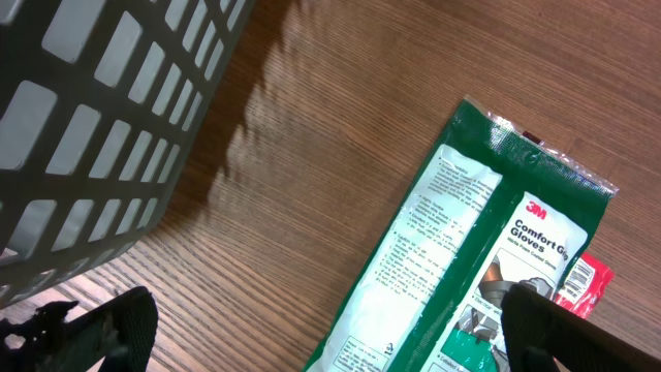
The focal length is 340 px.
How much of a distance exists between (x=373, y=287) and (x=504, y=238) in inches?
4.03

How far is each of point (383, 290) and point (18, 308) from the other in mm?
279

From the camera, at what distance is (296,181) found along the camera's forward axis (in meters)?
0.26

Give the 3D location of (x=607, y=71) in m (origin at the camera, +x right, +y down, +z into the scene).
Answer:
(0.225, -0.094, 0.271)

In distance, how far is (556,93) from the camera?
0.27 meters

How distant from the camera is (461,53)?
0.889 feet

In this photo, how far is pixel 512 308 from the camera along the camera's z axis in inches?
3.45

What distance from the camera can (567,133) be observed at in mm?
267

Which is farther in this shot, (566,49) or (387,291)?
(566,49)

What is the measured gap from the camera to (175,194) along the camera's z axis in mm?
262

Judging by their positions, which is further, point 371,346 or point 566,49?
point 566,49

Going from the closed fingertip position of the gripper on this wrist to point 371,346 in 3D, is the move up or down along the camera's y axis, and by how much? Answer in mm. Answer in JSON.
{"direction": "down", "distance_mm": 79}

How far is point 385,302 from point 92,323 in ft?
0.65

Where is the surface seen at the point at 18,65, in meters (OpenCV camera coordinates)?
(-0.086, -0.033, 0.091)

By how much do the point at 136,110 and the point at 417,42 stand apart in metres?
0.21

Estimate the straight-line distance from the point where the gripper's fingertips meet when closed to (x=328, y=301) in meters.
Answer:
0.17

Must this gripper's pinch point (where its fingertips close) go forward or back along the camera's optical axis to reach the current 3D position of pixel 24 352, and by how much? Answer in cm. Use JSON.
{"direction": "back", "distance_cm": 3.6}

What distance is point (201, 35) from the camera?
184mm

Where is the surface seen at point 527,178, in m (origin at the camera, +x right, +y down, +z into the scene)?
(0.149, -0.007, 0.254)

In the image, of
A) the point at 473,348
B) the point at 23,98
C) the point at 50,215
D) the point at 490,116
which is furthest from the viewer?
the point at 490,116

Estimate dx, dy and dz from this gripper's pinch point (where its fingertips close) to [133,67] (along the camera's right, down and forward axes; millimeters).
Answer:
(-81, -83, 42)

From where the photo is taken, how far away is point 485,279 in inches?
9.48

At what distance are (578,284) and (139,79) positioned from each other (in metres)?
0.31

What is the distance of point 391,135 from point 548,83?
0.14 metres

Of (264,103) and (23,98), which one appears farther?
(264,103)

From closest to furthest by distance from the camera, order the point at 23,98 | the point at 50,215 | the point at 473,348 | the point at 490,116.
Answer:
the point at 23,98
the point at 50,215
the point at 473,348
the point at 490,116

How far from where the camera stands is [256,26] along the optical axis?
0.891 ft
